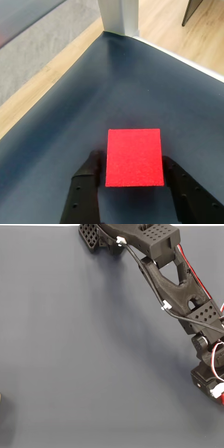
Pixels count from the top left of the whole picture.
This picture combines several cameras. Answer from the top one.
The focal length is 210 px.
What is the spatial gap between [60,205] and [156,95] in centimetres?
11.4

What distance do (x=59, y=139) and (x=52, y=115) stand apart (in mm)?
23

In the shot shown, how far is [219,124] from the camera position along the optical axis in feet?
0.538

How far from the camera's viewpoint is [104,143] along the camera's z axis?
16.6cm

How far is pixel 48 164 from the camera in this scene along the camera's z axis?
162 millimetres

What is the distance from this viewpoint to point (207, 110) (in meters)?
0.170

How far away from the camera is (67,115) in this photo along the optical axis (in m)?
0.180

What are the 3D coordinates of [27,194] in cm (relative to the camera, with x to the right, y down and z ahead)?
(-5.9, 5.8, 15.4)

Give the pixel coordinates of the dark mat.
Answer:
[217,151]

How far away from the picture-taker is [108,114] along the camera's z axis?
0.582 ft

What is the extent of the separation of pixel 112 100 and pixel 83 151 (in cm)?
5.0

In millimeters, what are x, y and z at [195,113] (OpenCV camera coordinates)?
(70, 1, 170)

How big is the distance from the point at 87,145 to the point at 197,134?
3.48 inches

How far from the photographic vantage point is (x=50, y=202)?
15.0 centimetres

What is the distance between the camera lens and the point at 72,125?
6.92 inches

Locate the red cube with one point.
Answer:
(133,157)
